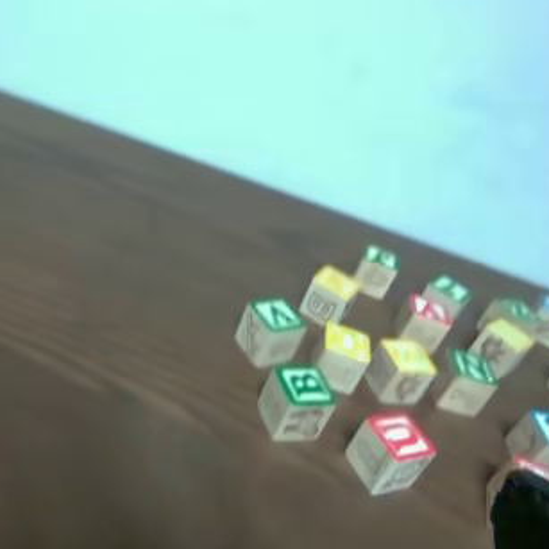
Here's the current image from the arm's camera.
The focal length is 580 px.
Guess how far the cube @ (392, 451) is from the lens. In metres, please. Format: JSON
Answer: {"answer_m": 0.300}
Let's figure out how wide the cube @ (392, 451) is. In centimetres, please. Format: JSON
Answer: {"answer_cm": 4.2}
